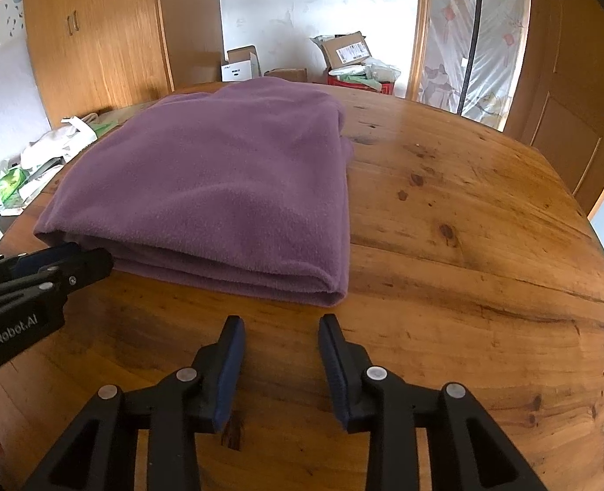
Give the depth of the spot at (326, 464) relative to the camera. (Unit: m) 0.085 meters
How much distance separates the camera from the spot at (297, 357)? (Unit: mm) 120 millimeters
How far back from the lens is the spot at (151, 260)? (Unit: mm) 137 millimeters
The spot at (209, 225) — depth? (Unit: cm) 12.7 centimeters
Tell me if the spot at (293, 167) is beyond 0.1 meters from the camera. Yes
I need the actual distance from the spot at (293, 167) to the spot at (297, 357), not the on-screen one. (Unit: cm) 11.2 centimeters
